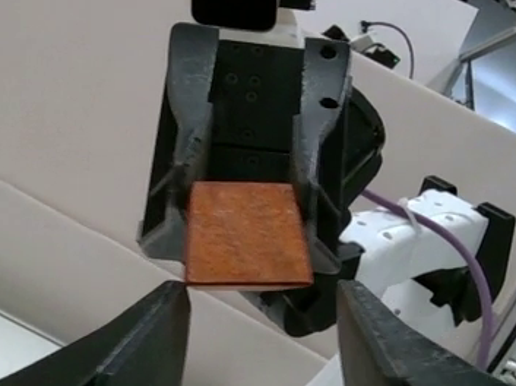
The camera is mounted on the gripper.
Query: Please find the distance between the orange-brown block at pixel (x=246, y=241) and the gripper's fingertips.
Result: approximately 19 mm
